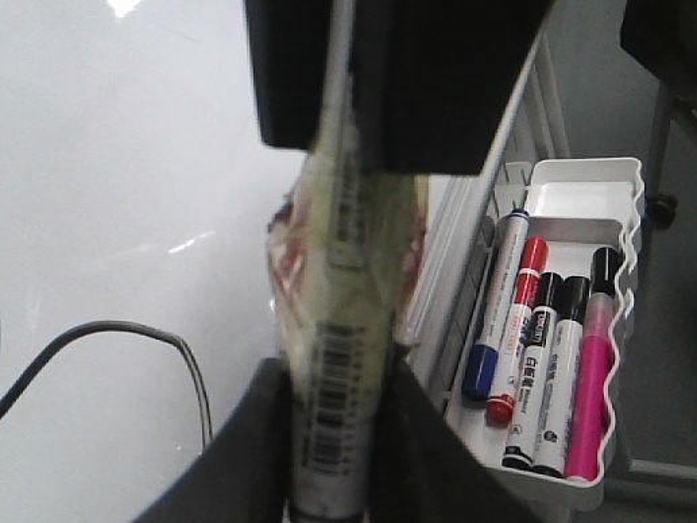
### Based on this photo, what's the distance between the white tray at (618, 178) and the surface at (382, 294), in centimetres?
approximately 49.7 cm

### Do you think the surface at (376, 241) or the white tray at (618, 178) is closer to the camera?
the surface at (376, 241)

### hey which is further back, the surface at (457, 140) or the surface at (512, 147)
the surface at (512, 147)

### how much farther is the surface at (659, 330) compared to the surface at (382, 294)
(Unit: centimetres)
approximately 109.3 cm

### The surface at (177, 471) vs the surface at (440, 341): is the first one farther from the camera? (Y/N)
N

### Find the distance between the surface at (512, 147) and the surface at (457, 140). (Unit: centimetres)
approximately 45.3 cm

